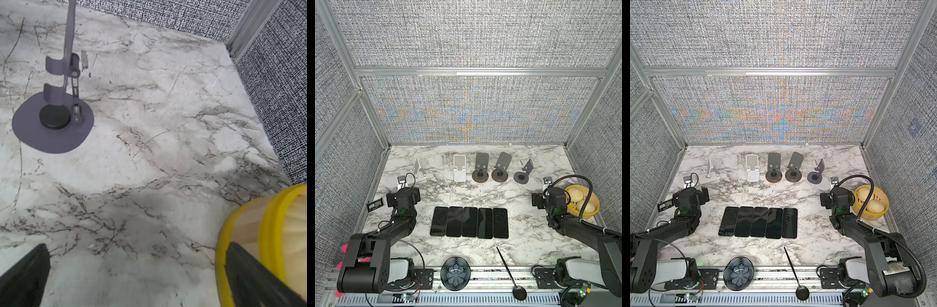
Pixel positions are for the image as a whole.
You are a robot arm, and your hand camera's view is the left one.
Q: Tell me the up/down offset of the purple stand @ (54, 121) relative to the end effector's line of sight in the wrist image. (in inches)
A: According to the wrist camera, the purple stand @ (54, 121) sits relative to the claw's center line at 1 in up.
Q: how much further forward from the jaw tips to the purple stand @ (54, 121)
(in inches)
A: Only counting the approach direction, the purple stand @ (54, 121) is forward of the fingertip plane by 5 in.
Q: The purple stand @ (54, 121) - right of the hand or not? (Y/N)
A: N
